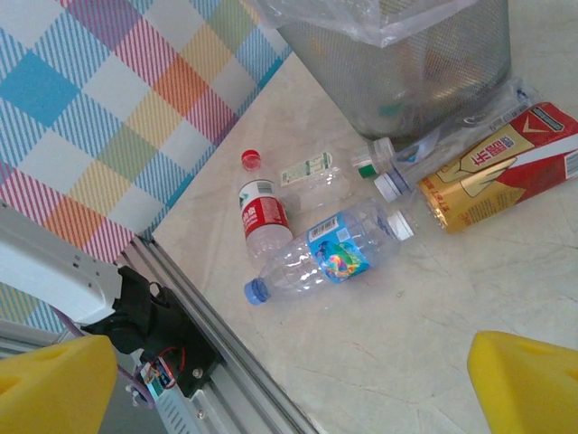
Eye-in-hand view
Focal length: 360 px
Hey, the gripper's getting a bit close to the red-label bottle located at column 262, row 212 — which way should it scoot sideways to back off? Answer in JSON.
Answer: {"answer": "right"}
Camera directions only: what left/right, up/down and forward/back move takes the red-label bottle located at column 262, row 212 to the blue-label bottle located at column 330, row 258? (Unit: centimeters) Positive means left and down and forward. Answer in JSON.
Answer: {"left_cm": -7.8, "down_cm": 4.9, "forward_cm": -10.1}
